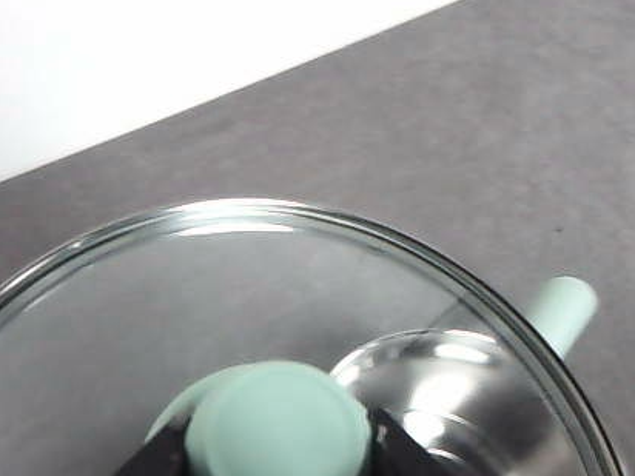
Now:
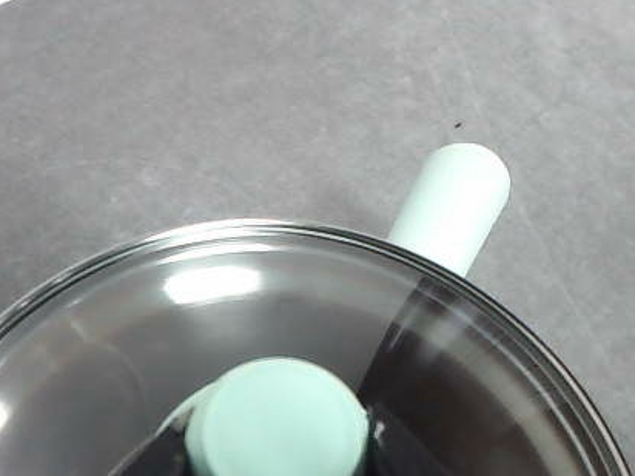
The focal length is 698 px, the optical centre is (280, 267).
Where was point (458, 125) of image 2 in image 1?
[558, 230]
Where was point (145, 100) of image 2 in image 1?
[337, 180]
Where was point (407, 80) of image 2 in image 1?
[525, 189]
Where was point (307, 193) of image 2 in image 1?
hidden
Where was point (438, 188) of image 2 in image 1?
[554, 304]
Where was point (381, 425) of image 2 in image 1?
on the gripper
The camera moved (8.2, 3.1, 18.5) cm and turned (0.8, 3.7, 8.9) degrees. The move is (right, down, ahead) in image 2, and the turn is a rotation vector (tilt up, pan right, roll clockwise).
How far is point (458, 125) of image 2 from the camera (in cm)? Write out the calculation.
In image 1: (558, 230)
Lens distortion: small
With the camera's turn undone = (558, 230) rotated by (-0.8, -3.7, -8.9) degrees = (499, 202)
Disparity in y = 202 − 125 = 77 px
Pixels from centre = 202 − 267 = -65 px
Depth = (focal length × move down − pixels from centre × move ahead) ÷ disparity = (698 × 3.1 − (-65) × 18.5) ÷ 77 = (2163.8 − (-1202.5)) ÷ 77 = 3366.3 ÷ 77 = 43.7 cm
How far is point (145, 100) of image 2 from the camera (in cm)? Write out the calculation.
In image 1: (337, 180)
Lens distortion: small
With the camera's turn undone = (337, 180) rotated by (-0.8, -3.7, -8.9) degrees = (279, 186)
Disparity in x = 279 − 145 = 134 px
Pixels from centre = 279 − 280 = -1 px
Depth = (focal length × move right − pixels from centre × move ahead) ÷ disparity = (698 × 8.2 − (-1) × 18.5) ÷ 134 = (5723.6 − (-18.5)) ÷ 134 = 5742.1 ÷ 134 = 42.9 cm
